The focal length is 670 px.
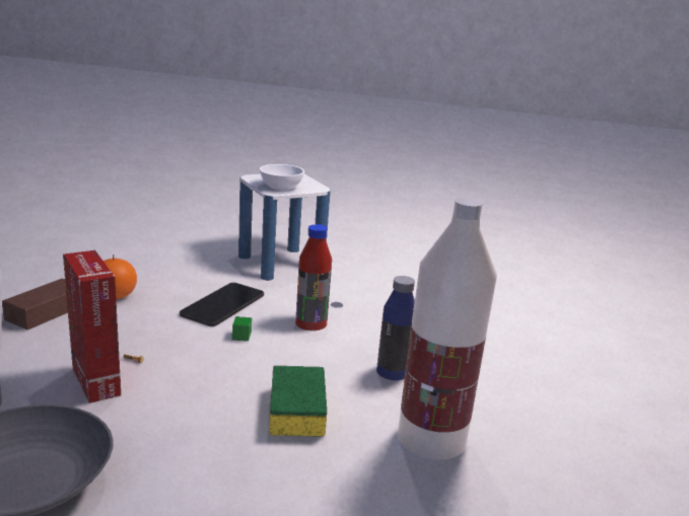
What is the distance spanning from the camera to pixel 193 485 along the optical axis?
0.734 meters

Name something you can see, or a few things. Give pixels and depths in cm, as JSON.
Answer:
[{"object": "phone", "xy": [221, 304], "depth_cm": 112.6}, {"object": "bottle", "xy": [396, 329], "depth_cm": 93.2}, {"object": "bowl", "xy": [281, 180], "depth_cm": 119.4}]

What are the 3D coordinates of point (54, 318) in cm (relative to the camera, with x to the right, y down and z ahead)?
(-45.1, 9.5, 105.4)

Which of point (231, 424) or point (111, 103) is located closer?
point (231, 424)

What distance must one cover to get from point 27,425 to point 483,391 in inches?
23.14

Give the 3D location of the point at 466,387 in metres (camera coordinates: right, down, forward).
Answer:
(0.141, 0.150, 0.773)

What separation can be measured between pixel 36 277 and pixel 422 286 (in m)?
0.764

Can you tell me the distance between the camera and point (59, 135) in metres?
2.166

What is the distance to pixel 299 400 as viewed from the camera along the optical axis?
2.732ft

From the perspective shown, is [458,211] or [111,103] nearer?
[458,211]

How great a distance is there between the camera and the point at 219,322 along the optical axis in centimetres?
107.6

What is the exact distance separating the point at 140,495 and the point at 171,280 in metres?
0.556

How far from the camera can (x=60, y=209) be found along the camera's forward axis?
152.1cm

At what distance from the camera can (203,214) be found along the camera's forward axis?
156.8 centimetres

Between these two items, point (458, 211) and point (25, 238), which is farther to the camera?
point (25, 238)

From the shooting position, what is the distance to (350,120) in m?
2.840

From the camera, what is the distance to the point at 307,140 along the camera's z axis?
2.402m

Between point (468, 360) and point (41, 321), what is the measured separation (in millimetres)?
661
